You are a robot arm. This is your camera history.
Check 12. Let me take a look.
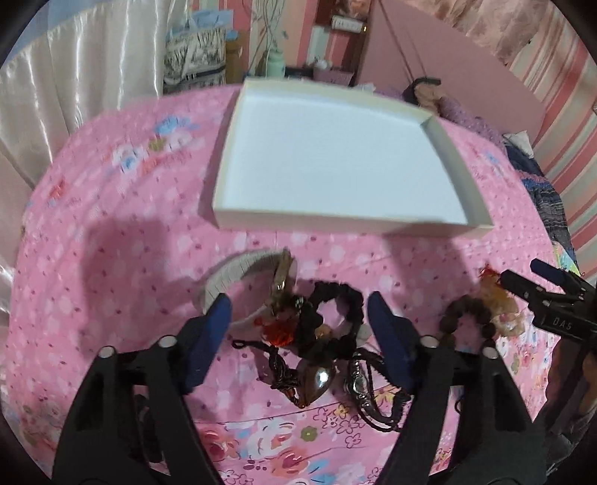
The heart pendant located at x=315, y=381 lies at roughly 14.8cm from the camera.
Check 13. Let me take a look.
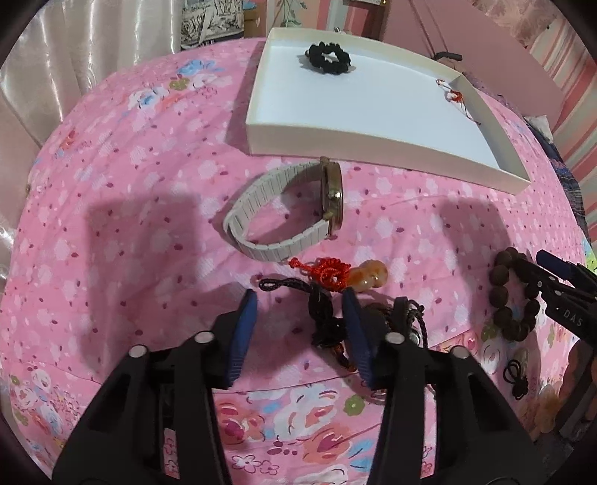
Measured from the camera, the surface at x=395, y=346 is 6.8cm away.
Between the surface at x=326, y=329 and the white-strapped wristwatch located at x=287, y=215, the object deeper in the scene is the white-strapped wristwatch located at x=287, y=215.
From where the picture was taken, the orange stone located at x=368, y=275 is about 14.2cm away.
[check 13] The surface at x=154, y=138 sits 16.4cm from the camera.
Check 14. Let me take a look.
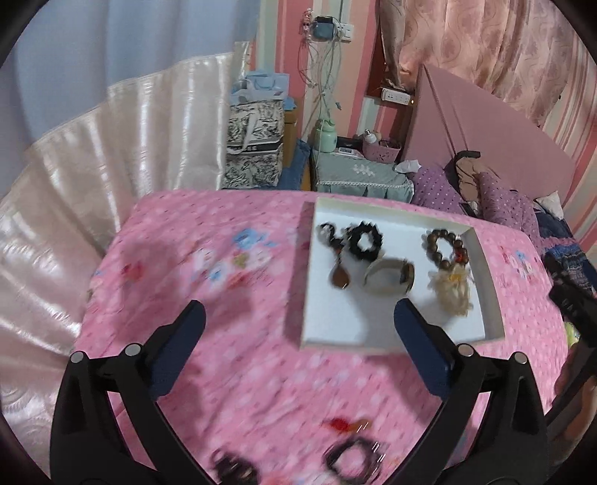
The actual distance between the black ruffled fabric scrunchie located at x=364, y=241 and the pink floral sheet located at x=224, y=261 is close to 22.0cm.
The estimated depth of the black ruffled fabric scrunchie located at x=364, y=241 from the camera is 36.7cm.
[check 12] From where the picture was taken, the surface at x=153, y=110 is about 26.8cm away.
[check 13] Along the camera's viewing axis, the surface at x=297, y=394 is 11.3cm out.
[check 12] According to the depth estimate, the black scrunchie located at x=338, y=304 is 18.6cm from the camera.
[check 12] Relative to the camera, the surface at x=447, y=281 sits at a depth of 21.2cm.
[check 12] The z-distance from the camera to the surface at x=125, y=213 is 18.3cm.
